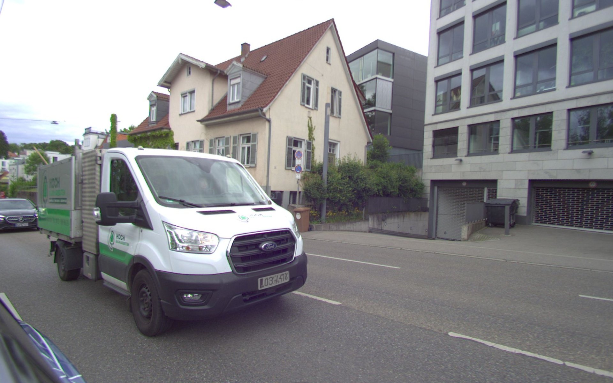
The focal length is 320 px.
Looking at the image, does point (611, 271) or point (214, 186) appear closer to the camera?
point (214, 186)

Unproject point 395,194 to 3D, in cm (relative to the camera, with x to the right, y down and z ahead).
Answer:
(626, 26, 2132)

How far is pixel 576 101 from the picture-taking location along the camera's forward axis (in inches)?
624

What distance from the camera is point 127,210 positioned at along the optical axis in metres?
3.99

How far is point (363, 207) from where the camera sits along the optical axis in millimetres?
17805

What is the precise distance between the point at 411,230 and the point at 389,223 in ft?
10.7

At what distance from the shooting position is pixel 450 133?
21.9 meters

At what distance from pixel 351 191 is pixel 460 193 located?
11830 mm

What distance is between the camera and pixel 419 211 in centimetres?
2347

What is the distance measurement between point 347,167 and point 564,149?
1101 cm

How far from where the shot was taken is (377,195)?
20.7m

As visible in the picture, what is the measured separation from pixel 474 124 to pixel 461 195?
5.79 metres

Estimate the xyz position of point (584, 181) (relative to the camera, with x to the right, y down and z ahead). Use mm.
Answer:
(14082, -436, 15853)

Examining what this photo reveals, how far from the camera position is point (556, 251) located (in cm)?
959

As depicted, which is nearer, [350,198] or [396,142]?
[350,198]

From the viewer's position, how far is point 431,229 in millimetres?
23285

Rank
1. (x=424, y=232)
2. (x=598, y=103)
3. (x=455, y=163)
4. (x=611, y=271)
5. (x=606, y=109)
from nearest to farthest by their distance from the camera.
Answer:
(x=611, y=271) → (x=598, y=103) → (x=606, y=109) → (x=455, y=163) → (x=424, y=232)

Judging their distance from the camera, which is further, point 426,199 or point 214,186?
point 426,199

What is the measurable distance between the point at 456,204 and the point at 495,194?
4.50 meters

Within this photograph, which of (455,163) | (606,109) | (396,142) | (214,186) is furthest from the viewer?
(396,142)

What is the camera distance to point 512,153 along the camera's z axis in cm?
1836

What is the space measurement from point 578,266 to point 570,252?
2.43 meters

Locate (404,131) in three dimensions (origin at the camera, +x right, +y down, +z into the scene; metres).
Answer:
(11.20, -6.21, 34.71)
